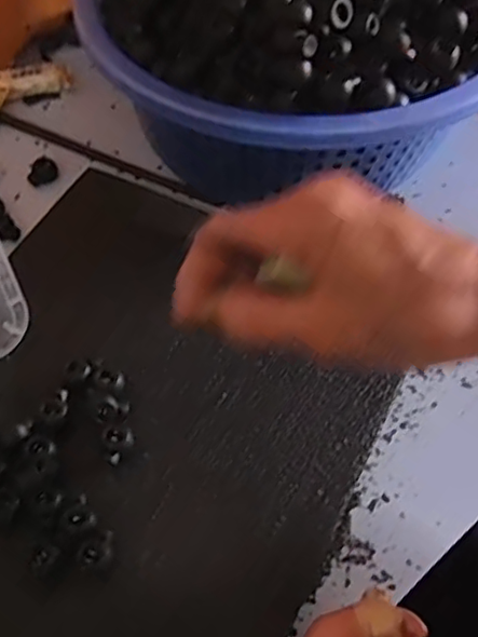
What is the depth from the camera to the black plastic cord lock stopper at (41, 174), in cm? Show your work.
Edge pixels: (28, 173), (59, 173)
Physical size across the line of sight: about 2.2 cm
Size in the image = 59 - 28 = 31 px
Focal length: about 630 px
Distance = focal length * physical size / size in the image = 630 * 2.2 / 31 = 44.7 cm
